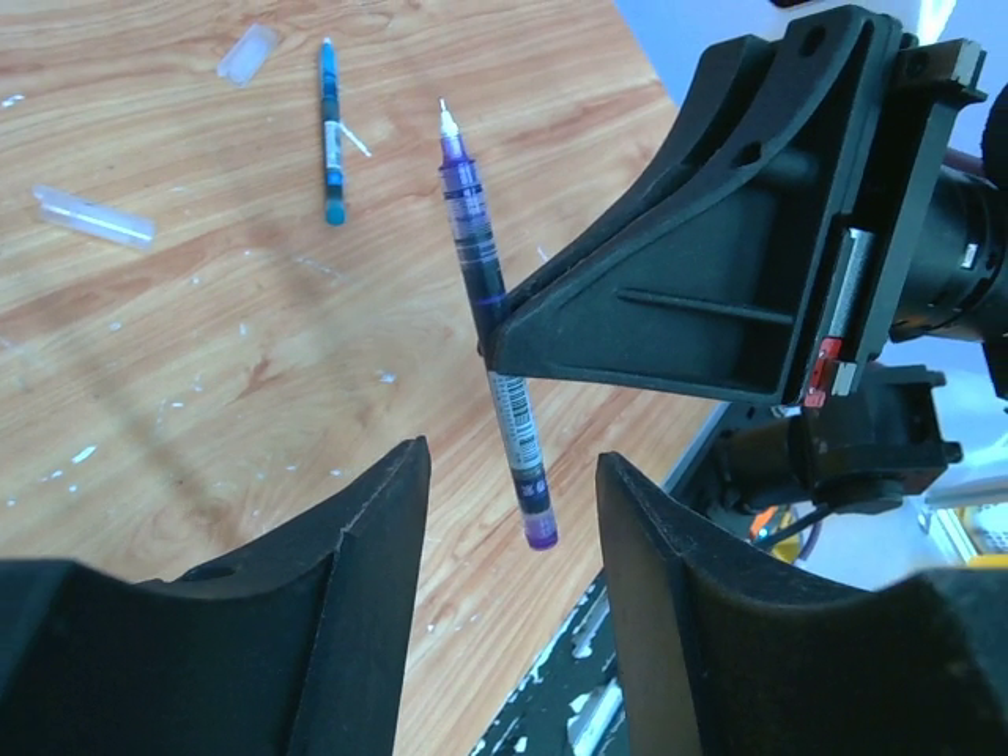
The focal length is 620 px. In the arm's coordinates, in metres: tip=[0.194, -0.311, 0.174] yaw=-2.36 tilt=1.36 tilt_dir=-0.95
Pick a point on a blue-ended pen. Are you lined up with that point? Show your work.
Blue-ended pen: at (326, 62)
Going straight down, the gripper lands at: (292, 545)
Gap right in the picture ~ -0.031 m (measured in the arm's xy plane; from this camera angle, the point appears right of the landing spot)
Gap up in the picture ~ 0.265 m
Picture right, in the arm's axes = (cos(yaw), sin(yaw)) = (cos(-2.36), sin(-2.36)) = (-0.710, -0.704)
Picture up, in the arm's axes = (-sin(yaw), cos(yaw)) = (0.704, -0.710)
Move = gap right * picture right + gap up * picture up = -0.031 * (-0.710, -0.704) + 0.265 * (0.704, -0.710) = (0.209, -0.166) m
Goal = tip + move = (0.194, -0.311) + (0.209, -0.166) = (0.403, -0.477) m
Distance to move = sqrt(0.209**2 + (-0.166)**2) = 0.267 m
Lined up (within 0.02 m)? 0.267 >= 0.02, so no
